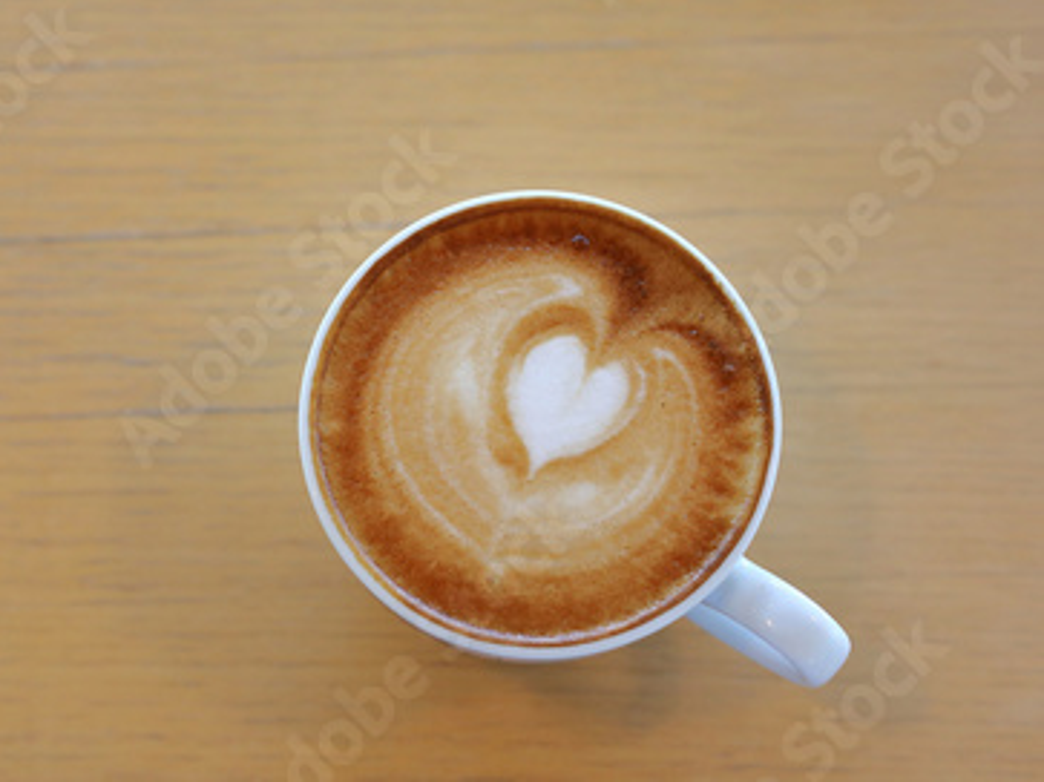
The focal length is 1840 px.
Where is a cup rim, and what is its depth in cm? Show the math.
Position in the image: (504, 645)
Edge pixels: (470, 202), (573, 656)
Span in pixels = √((573 − 470)² + (656 − 202)²) = 466 px
Real span ≈ 9.2 cm
Depth = focal length × real span ÷ span in pixels = 1840 × 9.2 ÷ 466 = 36.3 cm
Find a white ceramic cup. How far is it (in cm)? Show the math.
Position in the image: (708, 605)
Edge pixels: (323, 323), (835, 668)
Span in pixels = √((835 − 323)² + (668 − 323)²) = 617 px
Real span ≈ 12.1 cm
Depth = focal length × real span ÷ span in pixels = 1840 × 12.1 ÷ 617 = 36.1 cm
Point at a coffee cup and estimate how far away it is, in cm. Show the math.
Position in the image: (553, 438)
Edge pixels: (346, 283), (846, 656)
Span in pixels = √((846 − 346)² + (656 − 283)²) = 624 px
Real span ≈ 12.6 cm
Depth = focal length × real span ÷ span in pixels = 1840 × 12.6 ÷ 624 = 37.2 cm
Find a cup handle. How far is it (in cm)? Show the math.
Position in the image: (775, 625)
Edge pixels: (714, 590), (841, 665)
Span in pixels = √((841 − 714)² + (665 − 590)²) = 147 px
Real span ≈ 2.9 cm
Depth = focal length × real span ÷ span in pixels = 1840 × 2.9 ÷ 147 = 36.3 cm
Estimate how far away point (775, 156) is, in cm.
41.6
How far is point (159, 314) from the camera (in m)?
0.413
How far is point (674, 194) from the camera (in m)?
0.415
